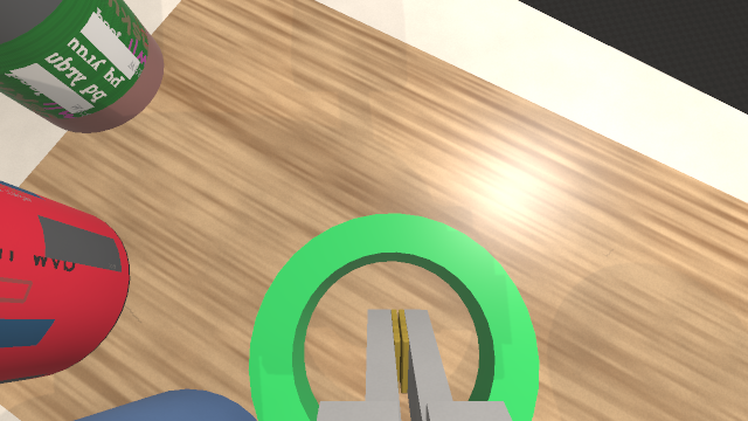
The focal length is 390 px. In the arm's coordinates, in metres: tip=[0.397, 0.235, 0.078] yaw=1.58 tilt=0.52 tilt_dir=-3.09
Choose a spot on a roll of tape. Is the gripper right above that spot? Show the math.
Roll of tape: at (392, 243)
Where the gripper would land: (395, 332)
Offset right in the picture ≈ -0.002 m
Offset up in the picture ≈ 0.035 m
Picture right, in the arm's axes = (cos(yaw), sin(yaw)) = (cos(1.58), sin(1.58)) = (-0.009, 1.000)
Picture up, in the arm's axes = (-sin(yaw), cos(yaw)) = (-1.000, -0.009)
Move = offset right × picture right + offset up × picture up = -0.002 × (-0.009, 1.000) + 0.035 × (-1.000, -0.009) = (-0.035, -0.002) m
Target = tip + move = (0.397, 0.235) + (-0.035, -0.002) = (0.362, 0.233) m
Distance to move = √((-0.035)² + (-0.002)²) = 0.035 m
Lined up (within 0.02 m)? 0.035 ≥ 0.02, so no
